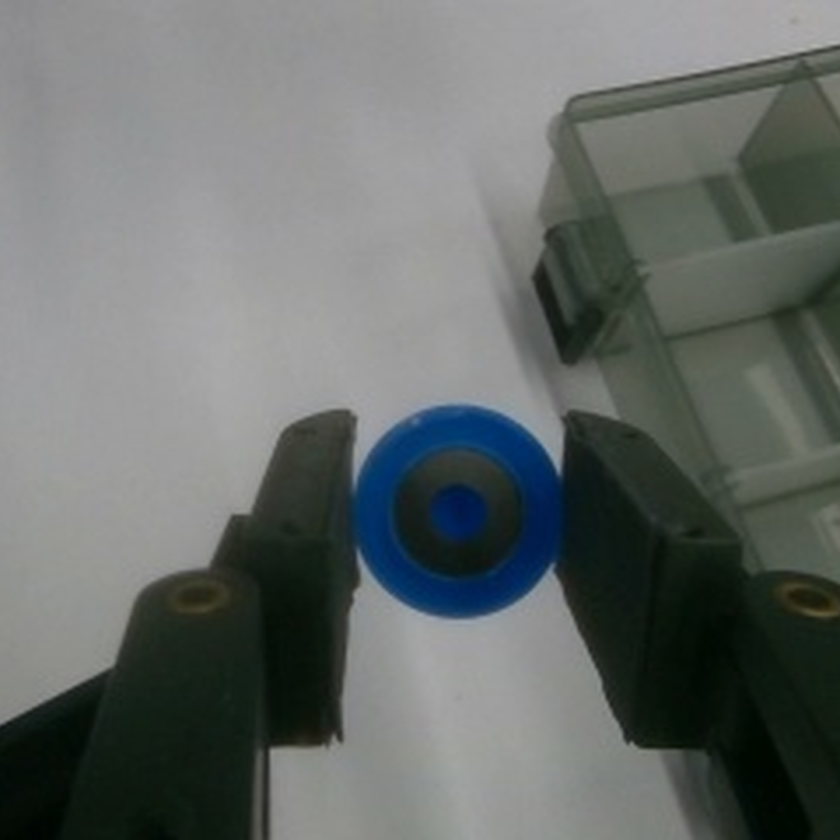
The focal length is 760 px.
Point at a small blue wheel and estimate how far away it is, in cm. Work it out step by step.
Position in the image: (456, 516)
Edges: (456, 407), (456, 614)
Size in the image = 614 - 407 = 207 px
Physical size ≈ 2.4 cm
Depth = focal length · physical size / size in the image = 760 · 2.4 / 207 = 8.8 cm
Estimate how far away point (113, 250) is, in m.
0.210
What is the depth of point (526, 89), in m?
0.235
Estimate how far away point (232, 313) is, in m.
0.205
